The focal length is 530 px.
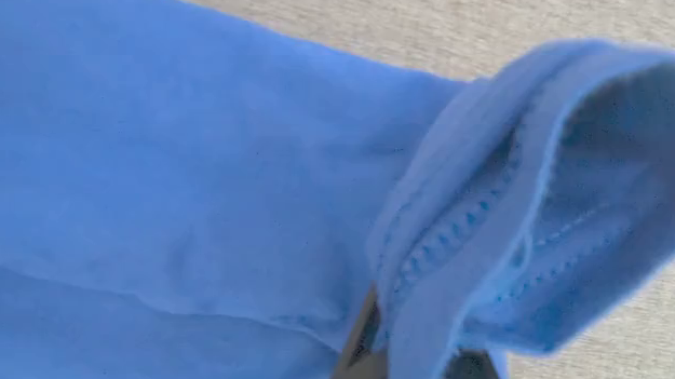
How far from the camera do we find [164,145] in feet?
0.57

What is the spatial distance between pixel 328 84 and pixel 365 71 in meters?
0.01

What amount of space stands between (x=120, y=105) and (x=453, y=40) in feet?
0.36

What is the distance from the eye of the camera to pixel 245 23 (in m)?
0.17

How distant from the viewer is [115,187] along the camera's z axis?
172mm

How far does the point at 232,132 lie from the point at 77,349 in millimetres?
85

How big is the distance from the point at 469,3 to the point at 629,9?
0.06 meters

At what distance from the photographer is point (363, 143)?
0.563 feet

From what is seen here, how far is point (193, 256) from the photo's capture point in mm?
172

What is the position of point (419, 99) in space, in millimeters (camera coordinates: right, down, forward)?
(26, -28, 170)

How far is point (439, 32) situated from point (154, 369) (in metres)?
0.15

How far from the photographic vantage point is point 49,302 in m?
0.17

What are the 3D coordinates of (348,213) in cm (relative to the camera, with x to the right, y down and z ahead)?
(0.4, 0.8, 17.3)

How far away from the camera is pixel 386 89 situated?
171 millimetres

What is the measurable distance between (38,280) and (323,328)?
3.55 inches

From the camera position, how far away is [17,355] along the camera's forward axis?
172 millimetres

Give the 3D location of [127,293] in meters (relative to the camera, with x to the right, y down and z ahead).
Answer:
(-0.066, 0.033, 0.174)

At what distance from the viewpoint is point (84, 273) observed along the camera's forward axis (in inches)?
6.70
